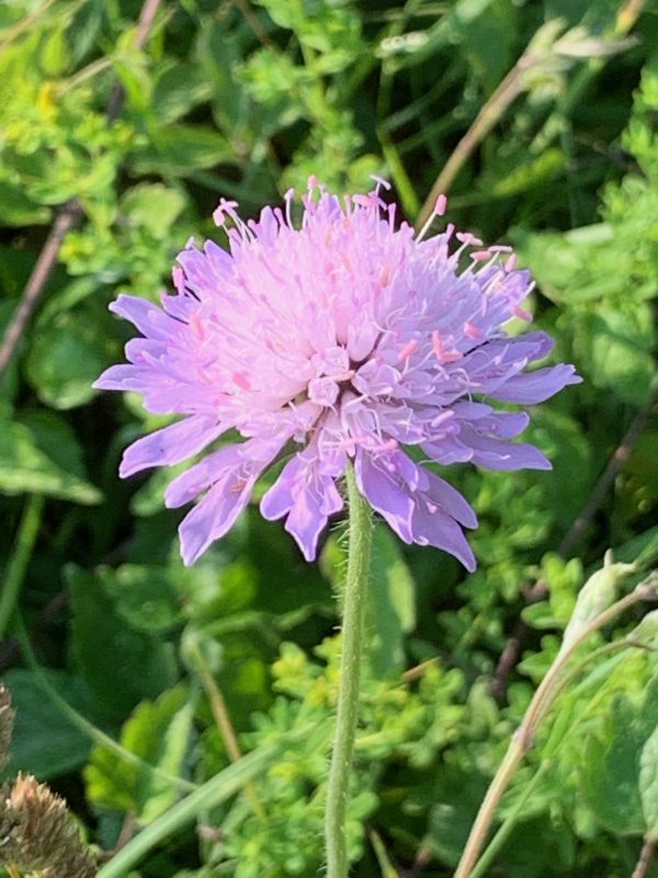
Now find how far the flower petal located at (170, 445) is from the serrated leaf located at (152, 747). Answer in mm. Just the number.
42
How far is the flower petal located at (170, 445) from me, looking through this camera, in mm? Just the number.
142
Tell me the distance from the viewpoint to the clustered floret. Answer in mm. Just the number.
140
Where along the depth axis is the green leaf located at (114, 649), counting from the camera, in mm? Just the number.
189
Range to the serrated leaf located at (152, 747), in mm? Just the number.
175
